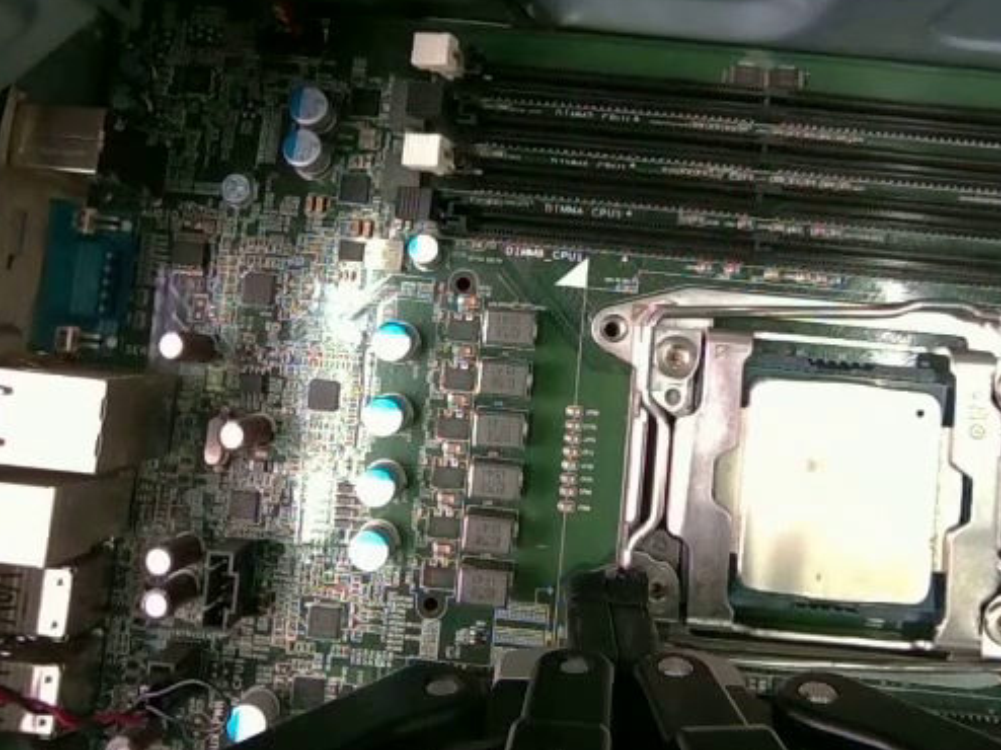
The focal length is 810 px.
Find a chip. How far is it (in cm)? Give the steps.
Location: (505, 327)
Endpoints: (482, 326), (536, 330)
Span in the image = sqrt((536 - 482)**2 + (330 - 326)**2) = 54 px
Physical span ~ 1.1 cm
Distance = focal length * physical span / span in the image = 810 * 1.1 / 54 = 16.5 cm
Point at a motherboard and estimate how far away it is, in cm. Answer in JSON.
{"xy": [375, 248], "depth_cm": 16.9}
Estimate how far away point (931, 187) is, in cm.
16.8
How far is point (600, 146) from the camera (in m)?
0.169
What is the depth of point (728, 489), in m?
0.159
